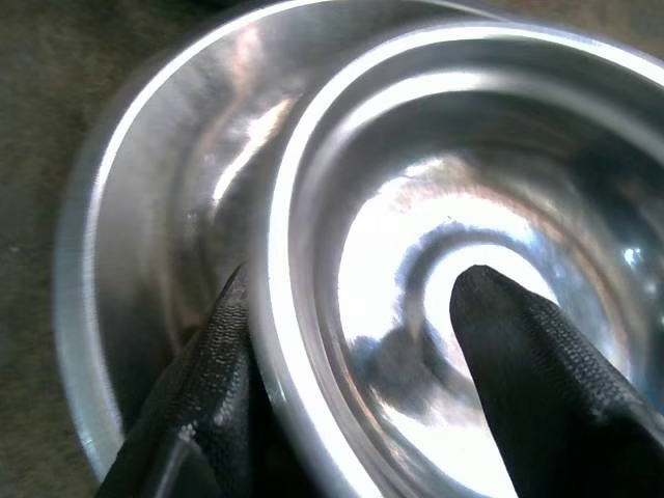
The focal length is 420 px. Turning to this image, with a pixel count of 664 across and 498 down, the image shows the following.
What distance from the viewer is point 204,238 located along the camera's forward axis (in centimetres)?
11.1

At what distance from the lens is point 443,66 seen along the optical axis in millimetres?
117

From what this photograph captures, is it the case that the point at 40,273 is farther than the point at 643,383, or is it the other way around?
the point at 643,383

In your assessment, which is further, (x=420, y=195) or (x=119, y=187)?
(x=420, y=195)

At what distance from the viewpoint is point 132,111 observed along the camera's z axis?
0.337 feet

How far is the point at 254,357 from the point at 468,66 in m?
0.099

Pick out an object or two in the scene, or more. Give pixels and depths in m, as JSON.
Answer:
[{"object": "smaller steel bowl", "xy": [466, 208], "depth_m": 0.132}]

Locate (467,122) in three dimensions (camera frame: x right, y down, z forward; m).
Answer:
(0.040, -0.036, 0.128)

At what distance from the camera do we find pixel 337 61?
105 mm

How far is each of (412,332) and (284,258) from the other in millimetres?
54

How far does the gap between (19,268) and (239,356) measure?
6.8 cm

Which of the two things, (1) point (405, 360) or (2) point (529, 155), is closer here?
(1) point (405, 360)

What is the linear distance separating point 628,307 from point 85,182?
15.4cm

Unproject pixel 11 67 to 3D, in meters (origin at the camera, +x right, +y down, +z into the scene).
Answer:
(-0.100, -0.053, 0.130)

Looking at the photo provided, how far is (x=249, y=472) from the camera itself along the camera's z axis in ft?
0.208

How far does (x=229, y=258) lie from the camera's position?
0.109m

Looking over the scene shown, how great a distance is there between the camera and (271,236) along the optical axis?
0.236 ft

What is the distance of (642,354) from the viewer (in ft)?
0.400
